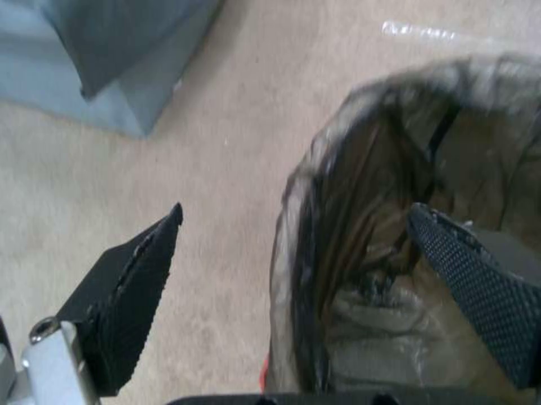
When the surface at <115, 52> and the surface at <33, 116> are compared by camera distance, the farther is the surface at <33, 116>.
When the surface at <184, 318> and the surface at <438, 367> are compared by camera distance, the farther is the surface at <184, 318>.
The z-distance from the camera to the surface at <180, 349> is 373mm.
From the lens, the surface at <454, 372> is about 333mm away.
